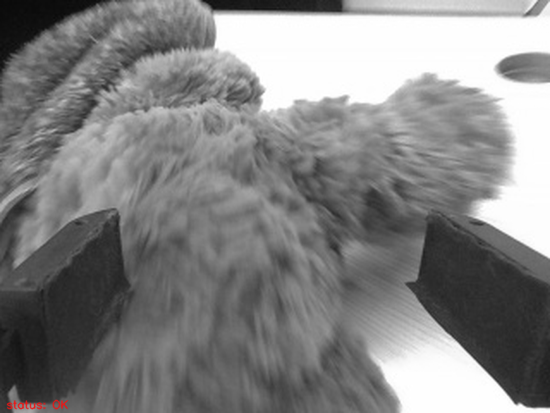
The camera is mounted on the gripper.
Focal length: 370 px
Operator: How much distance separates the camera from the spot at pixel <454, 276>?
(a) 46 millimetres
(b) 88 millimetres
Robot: (b)
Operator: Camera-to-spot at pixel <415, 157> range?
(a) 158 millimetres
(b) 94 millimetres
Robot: (a)
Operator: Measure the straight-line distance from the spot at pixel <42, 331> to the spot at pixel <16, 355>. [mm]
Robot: 6 millimetres
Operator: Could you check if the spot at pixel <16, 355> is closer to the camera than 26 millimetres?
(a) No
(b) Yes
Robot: (a)
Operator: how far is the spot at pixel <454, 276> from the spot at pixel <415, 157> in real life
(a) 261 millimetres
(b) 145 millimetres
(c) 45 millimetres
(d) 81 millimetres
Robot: (d)
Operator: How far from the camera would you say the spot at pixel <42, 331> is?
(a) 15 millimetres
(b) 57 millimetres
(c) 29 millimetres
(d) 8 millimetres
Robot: (b)
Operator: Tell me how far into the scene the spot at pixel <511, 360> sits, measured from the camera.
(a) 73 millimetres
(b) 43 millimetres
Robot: (a)
